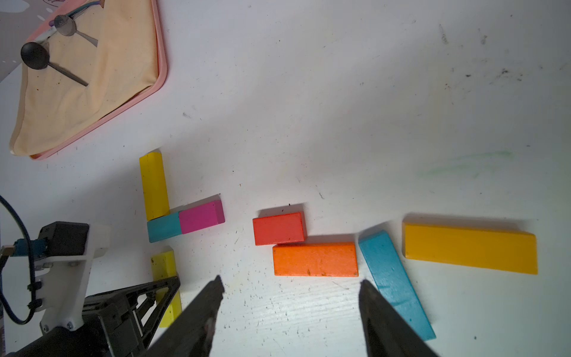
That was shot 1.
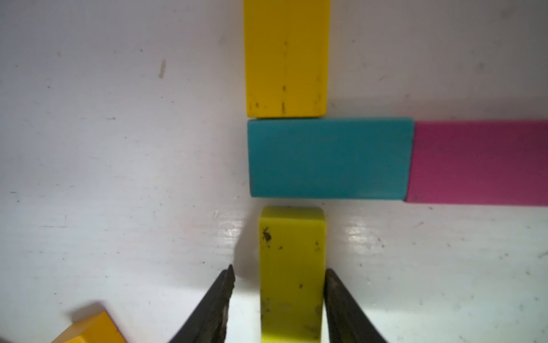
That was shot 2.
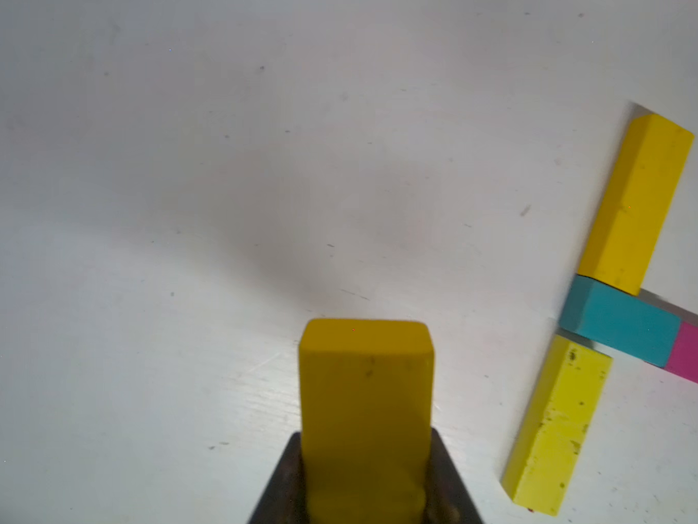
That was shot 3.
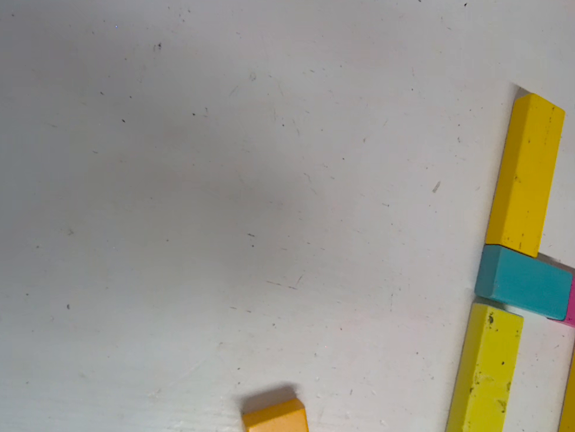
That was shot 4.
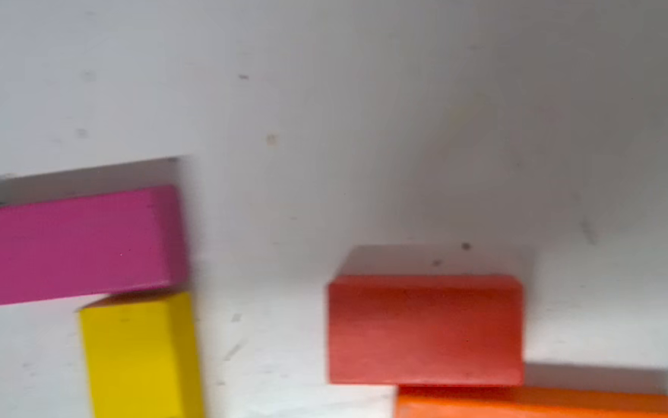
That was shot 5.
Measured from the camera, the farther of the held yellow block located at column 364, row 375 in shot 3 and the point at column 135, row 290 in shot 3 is the point at column 135, row 290 in shot 3.
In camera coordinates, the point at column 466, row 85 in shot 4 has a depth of 23.4 cm.
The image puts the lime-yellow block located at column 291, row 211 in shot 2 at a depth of 8.7 cm.
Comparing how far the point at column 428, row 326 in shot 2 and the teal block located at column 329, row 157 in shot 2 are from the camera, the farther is the point at column 428, row 326 in shot 2.
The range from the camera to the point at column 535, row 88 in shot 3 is 18.6 cm.
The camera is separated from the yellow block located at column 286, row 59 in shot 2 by 6.9 cm.
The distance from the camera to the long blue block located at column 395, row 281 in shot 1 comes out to 18.8 cm.
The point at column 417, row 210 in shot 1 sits 19.7 cm from the camera.
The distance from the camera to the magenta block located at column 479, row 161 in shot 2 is 6.9 cm.
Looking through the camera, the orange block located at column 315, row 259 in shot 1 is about 21.1 cm away.
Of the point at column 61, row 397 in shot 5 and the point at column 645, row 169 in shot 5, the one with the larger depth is the point at column 61, row 397 in shot 5.
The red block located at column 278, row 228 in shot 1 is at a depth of 22.5 cm.
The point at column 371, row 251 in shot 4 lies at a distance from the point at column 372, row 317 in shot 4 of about 3.4 cm.
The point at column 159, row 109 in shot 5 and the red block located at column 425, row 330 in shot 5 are 10.8 cm apart.
